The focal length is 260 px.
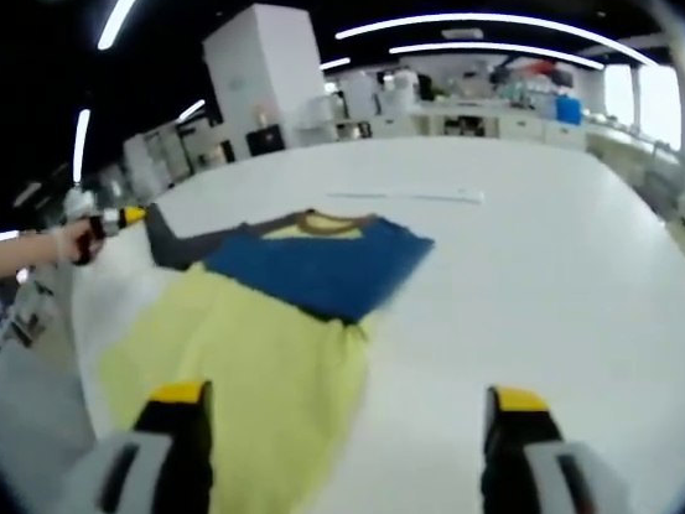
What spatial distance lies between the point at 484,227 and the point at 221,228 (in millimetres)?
500

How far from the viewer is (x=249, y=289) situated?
0.30 m

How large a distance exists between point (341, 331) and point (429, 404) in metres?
0.10

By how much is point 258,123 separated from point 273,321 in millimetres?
2904

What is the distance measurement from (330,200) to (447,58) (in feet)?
20.63

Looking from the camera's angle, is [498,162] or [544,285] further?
[498,162]

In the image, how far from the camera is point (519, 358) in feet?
0.52

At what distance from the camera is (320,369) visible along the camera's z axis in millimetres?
189

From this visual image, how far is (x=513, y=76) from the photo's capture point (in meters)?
3.65

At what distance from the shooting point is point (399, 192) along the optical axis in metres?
0.46

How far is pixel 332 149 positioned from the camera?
98.5 centimetres

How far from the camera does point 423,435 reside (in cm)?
13.4

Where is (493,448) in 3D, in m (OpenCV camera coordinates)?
(0.052, 0.066, 0.060)

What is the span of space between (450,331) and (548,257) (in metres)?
0.17

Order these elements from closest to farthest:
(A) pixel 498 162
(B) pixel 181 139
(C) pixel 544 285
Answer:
(C) pixel 544 285 → (A) pixel 498 162 → (B) pixel 181 139

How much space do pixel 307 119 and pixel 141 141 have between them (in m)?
4.12

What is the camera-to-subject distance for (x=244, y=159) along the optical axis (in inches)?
117.52

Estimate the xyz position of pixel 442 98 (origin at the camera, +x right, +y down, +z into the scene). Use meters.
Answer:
(2.001, -3.209, 4.233)

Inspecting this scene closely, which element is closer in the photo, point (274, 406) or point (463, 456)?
point (463, 456)

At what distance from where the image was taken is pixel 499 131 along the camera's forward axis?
171.0cm

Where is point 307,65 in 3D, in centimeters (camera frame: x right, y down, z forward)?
(-43.9, -242.6, 259.5)

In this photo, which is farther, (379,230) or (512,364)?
(379,230)

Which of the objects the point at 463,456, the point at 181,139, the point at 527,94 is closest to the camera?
the point at 463,456
